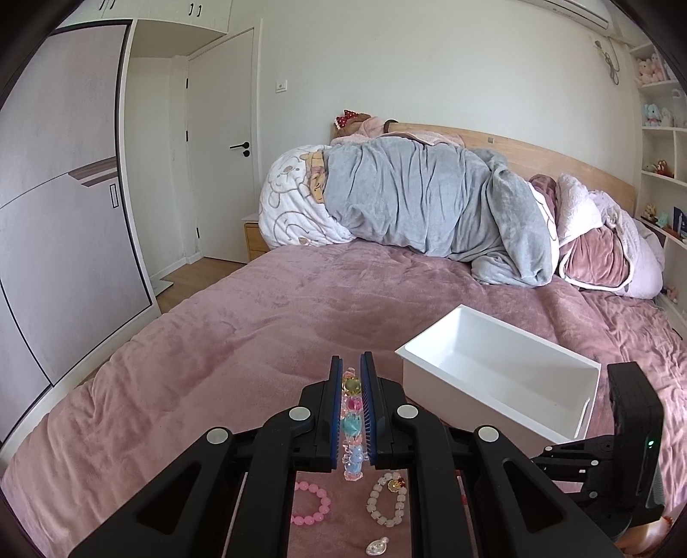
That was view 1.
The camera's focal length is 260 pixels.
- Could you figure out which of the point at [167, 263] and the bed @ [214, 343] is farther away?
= point at [167, 263]
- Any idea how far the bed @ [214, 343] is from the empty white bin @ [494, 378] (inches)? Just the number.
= 20.7
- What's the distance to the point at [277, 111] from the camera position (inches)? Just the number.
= 55.5
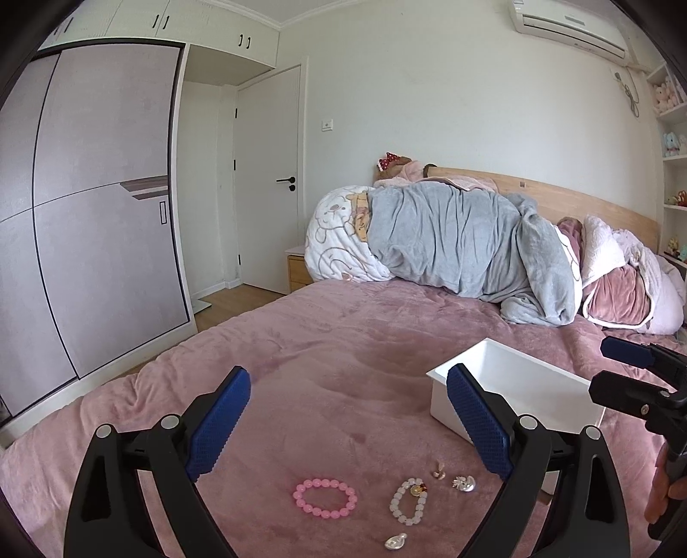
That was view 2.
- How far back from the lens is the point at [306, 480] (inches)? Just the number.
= 11.6
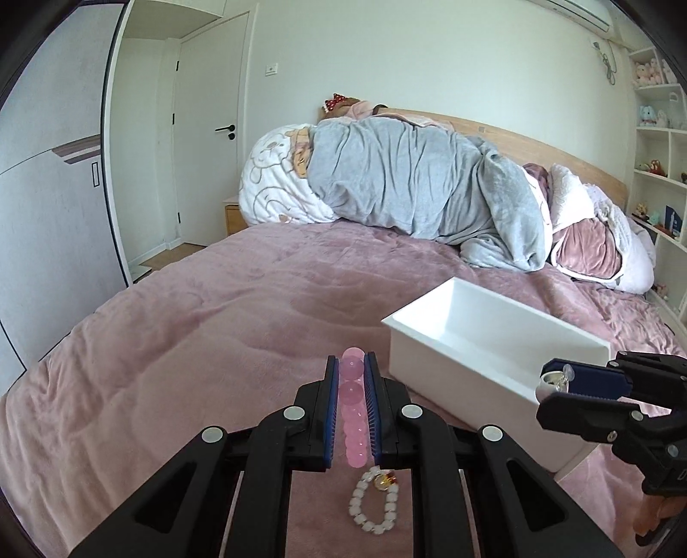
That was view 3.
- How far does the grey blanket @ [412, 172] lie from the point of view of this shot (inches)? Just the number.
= 30.6
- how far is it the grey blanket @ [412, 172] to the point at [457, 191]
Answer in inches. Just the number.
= 6.2
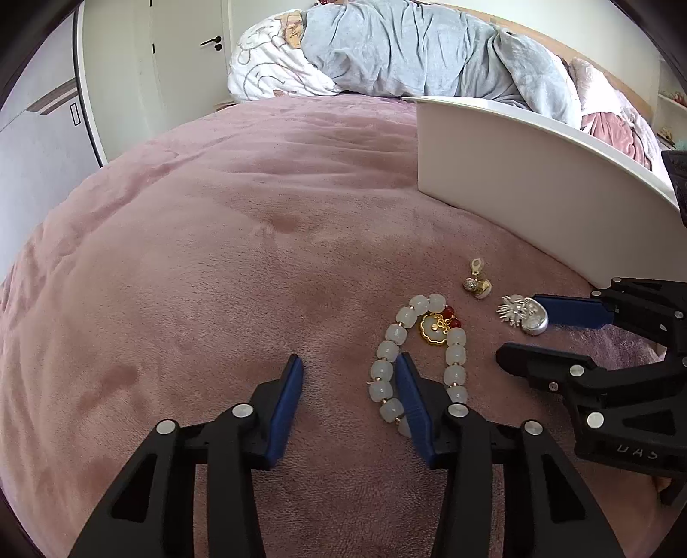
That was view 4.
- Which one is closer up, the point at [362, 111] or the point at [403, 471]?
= point at [403, 471]
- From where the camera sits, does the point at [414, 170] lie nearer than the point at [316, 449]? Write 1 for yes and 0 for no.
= 0
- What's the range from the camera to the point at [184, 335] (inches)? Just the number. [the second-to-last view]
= 14.2
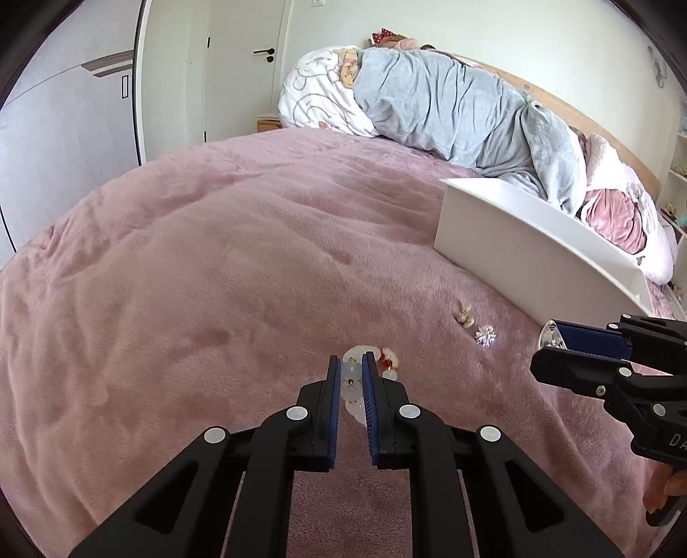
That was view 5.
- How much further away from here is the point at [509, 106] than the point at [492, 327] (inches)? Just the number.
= 13.7
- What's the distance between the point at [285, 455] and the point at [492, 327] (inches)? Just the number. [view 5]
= 9.2
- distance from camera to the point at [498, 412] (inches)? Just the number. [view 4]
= 3.8
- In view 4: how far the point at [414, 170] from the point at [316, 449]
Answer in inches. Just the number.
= 11.5
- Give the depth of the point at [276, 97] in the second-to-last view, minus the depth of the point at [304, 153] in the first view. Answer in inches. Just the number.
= -13.8
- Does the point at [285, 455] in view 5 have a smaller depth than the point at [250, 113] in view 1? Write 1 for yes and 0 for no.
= 1
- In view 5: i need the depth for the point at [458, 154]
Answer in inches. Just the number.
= 29.0
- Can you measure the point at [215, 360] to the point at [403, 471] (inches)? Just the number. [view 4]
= 3.8
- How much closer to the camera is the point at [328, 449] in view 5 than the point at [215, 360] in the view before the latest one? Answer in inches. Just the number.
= 1.8
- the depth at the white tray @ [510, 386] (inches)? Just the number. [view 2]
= 16.9
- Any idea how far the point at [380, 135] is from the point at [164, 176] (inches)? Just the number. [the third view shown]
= 81.0
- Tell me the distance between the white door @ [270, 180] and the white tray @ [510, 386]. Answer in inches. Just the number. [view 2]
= 85.7
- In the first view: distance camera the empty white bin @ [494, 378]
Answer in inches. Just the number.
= 16.2
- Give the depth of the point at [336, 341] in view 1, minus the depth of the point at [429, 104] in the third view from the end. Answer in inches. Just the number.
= -22.0
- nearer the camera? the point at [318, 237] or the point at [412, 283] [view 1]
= point at [412, 283]
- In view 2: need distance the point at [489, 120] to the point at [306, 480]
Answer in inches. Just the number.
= 68.0
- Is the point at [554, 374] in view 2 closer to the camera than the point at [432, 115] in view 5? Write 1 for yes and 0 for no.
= 1
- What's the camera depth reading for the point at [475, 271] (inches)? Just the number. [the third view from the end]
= 26.3
